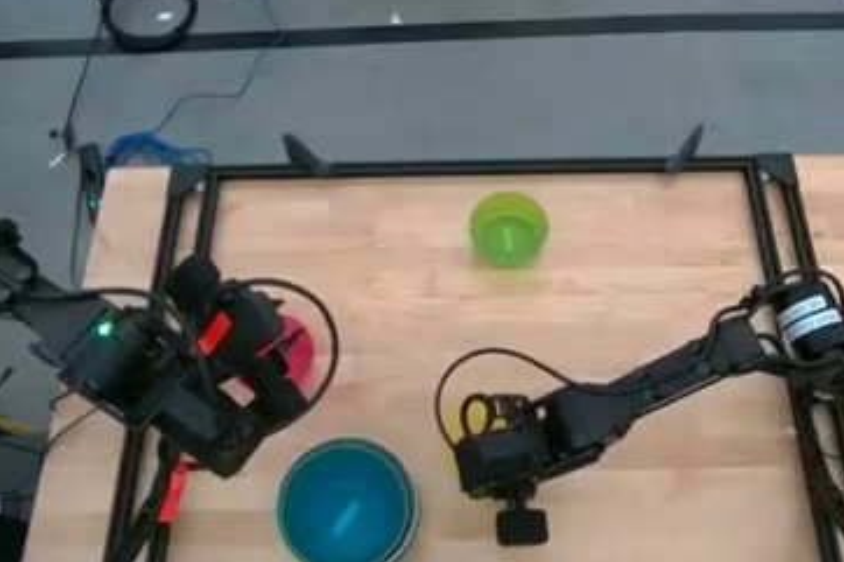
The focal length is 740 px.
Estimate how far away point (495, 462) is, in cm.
77.5
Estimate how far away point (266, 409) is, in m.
0.71
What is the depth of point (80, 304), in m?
0.59
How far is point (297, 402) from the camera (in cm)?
70.9
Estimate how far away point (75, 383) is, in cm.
56.1
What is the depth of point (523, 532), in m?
0.87
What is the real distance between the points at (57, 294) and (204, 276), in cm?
13.7
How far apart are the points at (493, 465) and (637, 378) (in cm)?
17.6
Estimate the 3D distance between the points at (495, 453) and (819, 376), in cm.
42.8
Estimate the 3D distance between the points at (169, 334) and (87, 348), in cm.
6.0
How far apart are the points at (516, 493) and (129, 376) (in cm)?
48.7
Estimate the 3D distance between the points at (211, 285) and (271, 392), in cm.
11.8
